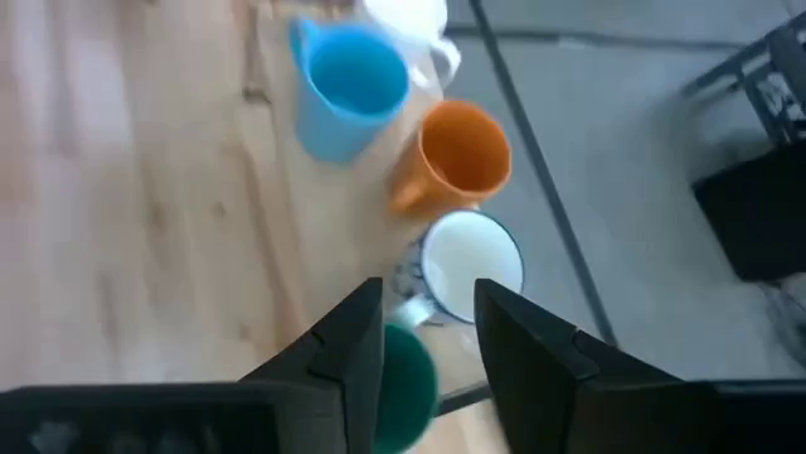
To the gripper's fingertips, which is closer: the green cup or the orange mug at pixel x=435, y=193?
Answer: the green cup
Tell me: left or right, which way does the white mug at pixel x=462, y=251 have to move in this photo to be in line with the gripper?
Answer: left
